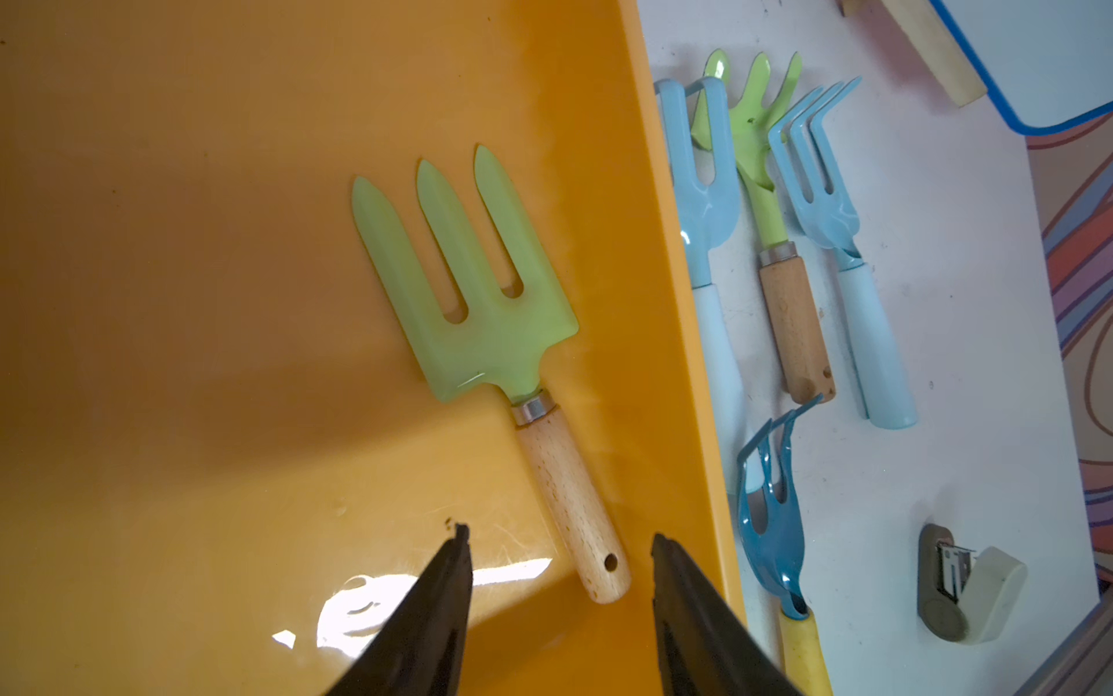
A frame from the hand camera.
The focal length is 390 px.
1. check: width of the wooden handle at (x=546, y=441) < 1 centimetre?
No
2. Roughly how long would you say the wooden handle at (x=546, y=441) is? Use cm. Spell it out.
Eight centimetres
